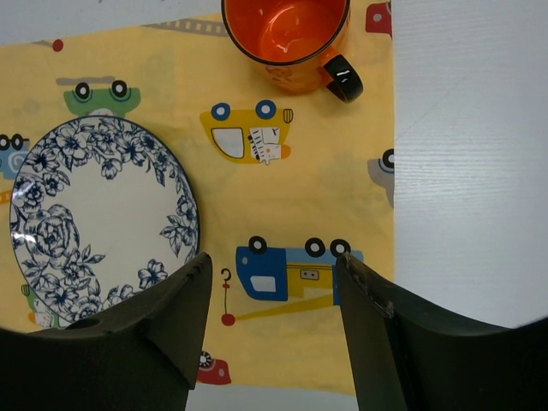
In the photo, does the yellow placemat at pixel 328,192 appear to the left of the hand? Nope.
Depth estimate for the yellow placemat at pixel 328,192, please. 302 millimetres.
